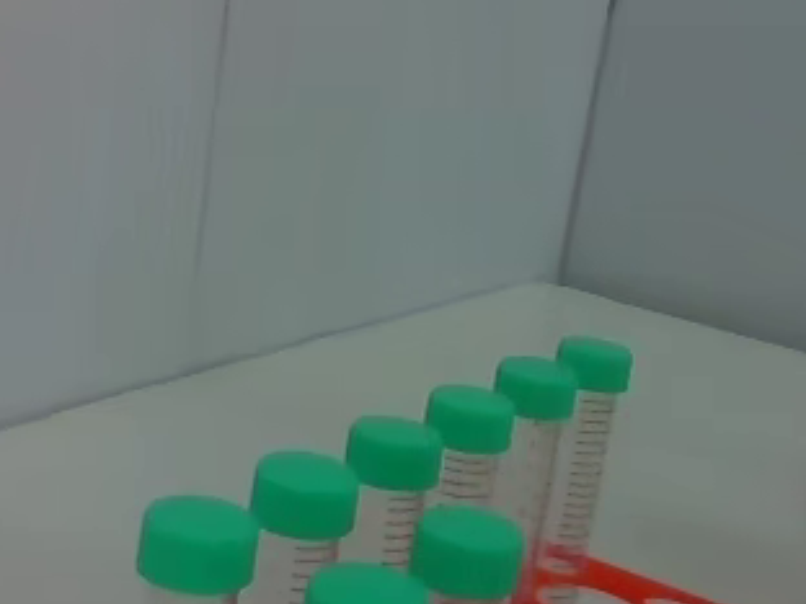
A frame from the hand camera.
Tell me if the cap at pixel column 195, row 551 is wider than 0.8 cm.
yes
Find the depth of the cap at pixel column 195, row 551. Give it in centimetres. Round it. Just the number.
28
